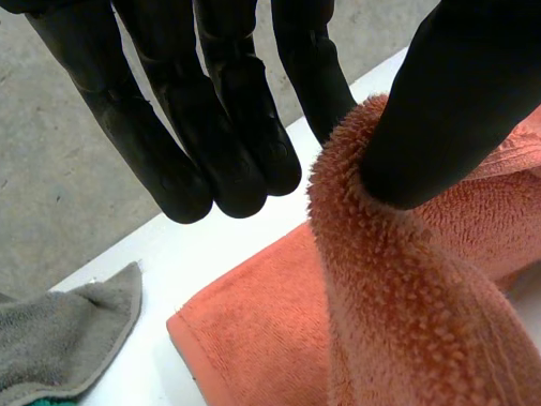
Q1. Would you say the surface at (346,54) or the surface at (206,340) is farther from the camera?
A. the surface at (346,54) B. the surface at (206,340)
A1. A

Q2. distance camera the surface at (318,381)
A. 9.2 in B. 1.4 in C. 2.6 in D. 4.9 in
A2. A

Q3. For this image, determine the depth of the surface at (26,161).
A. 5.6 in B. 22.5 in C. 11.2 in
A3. B

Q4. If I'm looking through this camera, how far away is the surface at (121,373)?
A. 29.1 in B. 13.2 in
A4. B

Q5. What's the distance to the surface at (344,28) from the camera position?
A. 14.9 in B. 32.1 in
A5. B

